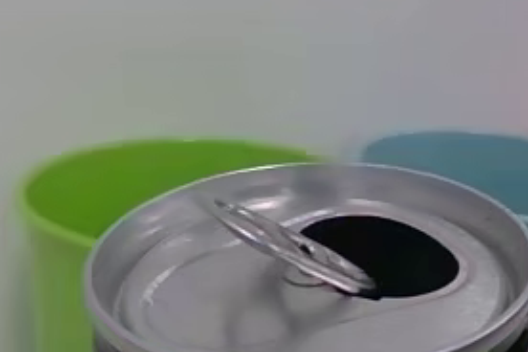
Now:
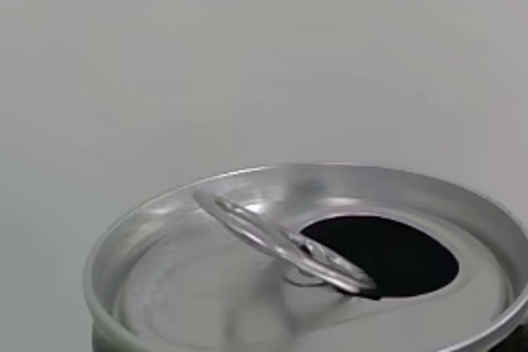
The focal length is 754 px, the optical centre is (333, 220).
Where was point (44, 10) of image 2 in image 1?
out of view
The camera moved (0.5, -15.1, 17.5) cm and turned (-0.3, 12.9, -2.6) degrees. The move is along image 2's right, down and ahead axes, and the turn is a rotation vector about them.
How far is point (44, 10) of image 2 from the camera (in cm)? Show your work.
In image 1: out of view, so can't triangulate
Estimated depth ≈ 22.5 cm
